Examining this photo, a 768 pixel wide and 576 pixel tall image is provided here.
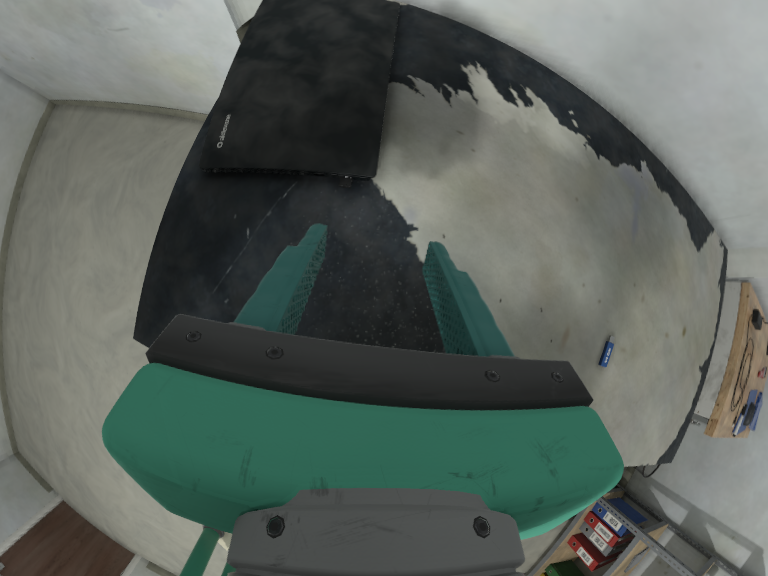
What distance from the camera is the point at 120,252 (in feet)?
3.166

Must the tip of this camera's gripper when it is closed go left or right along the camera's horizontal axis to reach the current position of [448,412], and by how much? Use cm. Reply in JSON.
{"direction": "right", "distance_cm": 2.0}

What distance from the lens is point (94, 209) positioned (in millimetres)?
932

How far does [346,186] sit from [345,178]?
0.010 m

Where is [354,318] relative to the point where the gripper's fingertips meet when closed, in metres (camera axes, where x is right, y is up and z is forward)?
(-0.029, -0.063, 0.141)

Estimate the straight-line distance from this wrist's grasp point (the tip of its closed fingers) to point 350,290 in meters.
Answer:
0.147

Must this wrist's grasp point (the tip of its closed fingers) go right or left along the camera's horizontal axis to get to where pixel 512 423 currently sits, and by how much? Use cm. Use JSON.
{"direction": "right", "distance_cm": 3.6}

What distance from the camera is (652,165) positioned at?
39.9 centimetres

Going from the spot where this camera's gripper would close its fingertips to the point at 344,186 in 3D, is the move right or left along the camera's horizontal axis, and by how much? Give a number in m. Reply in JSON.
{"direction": "left", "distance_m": 0.040}

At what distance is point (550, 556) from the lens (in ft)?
3.854

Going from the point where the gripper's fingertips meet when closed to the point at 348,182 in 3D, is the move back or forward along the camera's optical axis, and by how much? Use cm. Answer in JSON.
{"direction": "forward", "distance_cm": 12.4}

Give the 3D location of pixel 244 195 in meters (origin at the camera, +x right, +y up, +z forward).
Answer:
(-0.172, 0.114, 0.328)

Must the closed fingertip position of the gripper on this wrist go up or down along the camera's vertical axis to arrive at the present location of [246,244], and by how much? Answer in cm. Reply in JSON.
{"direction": "up", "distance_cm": 2.5}

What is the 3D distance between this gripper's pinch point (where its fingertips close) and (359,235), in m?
0.145

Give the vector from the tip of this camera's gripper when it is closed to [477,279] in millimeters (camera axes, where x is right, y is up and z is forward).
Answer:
(123, -17, 156)

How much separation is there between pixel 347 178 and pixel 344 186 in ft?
0.034

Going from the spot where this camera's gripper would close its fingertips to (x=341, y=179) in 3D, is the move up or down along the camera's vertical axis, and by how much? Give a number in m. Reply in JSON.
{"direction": "up", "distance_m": 0.099}

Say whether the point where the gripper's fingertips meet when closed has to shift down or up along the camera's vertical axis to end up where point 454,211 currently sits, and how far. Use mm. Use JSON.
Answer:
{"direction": "up", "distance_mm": 68}

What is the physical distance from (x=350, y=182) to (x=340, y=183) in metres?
0.012

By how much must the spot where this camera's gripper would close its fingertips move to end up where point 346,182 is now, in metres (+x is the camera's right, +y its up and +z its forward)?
(-0.038, 0.095, 0.124)
